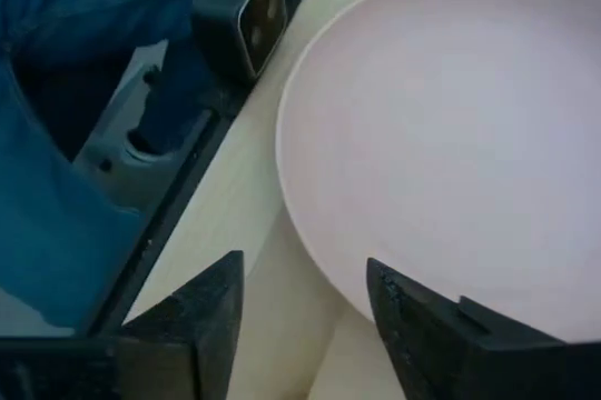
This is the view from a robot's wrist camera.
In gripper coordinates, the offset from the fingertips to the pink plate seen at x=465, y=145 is 9.1 cm to the right, 1.9 cm up and 8.5 cm forward.
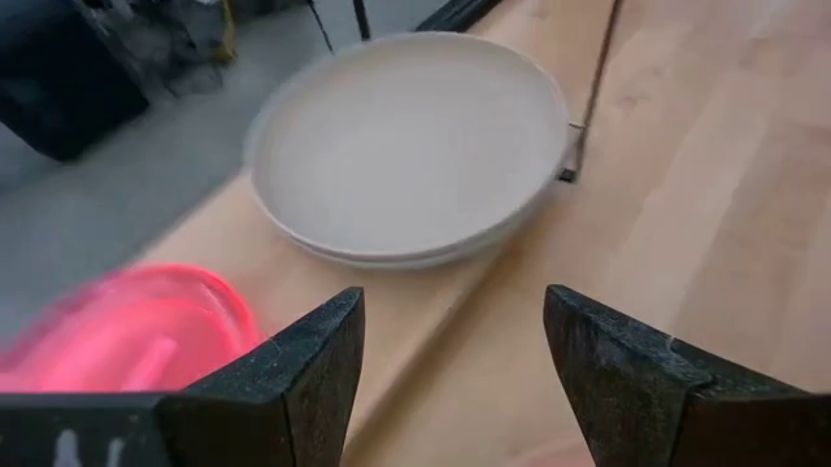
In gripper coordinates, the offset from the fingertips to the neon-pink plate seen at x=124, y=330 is 17.6 cm to the left, 7.3 cm down and 10.5 cm forward.
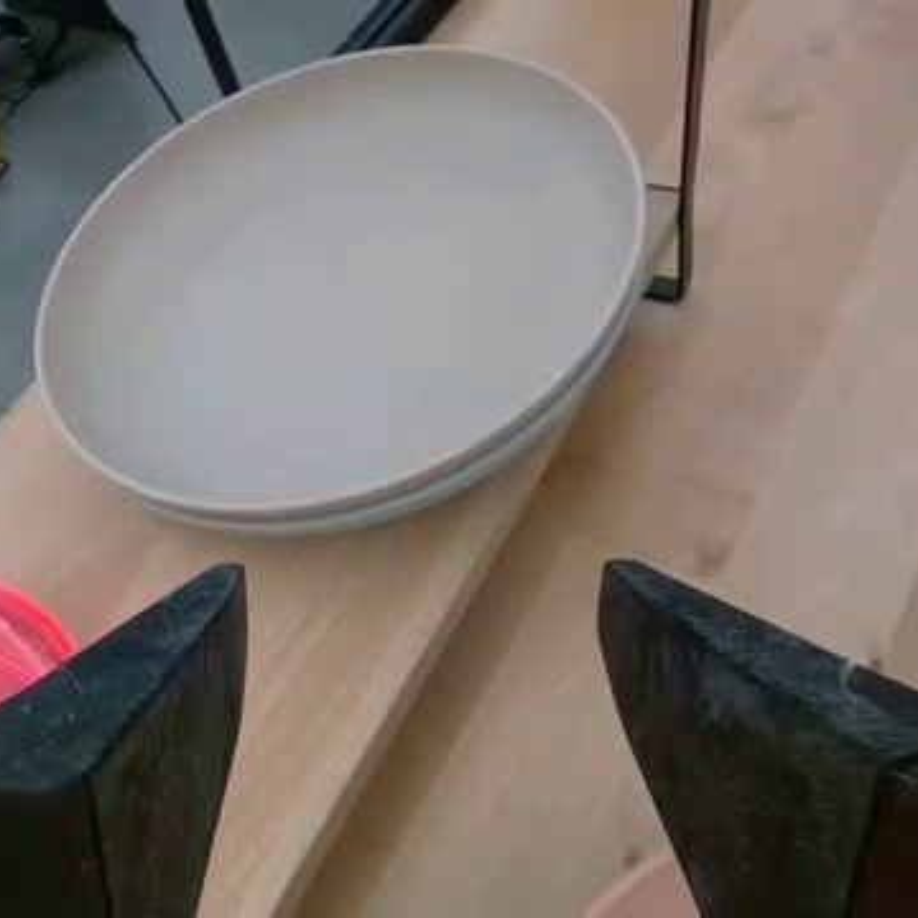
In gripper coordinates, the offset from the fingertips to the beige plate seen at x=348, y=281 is 1.2 cm to the left, 2.0 cm up and 18.0 cm forward.
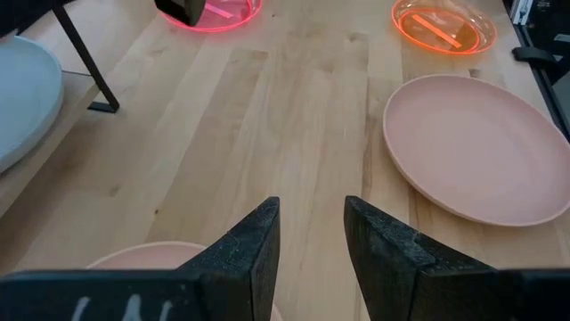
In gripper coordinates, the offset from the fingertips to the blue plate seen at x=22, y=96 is 24.1 cm to the left, 2.5 cm up and 15.6 cm forward.
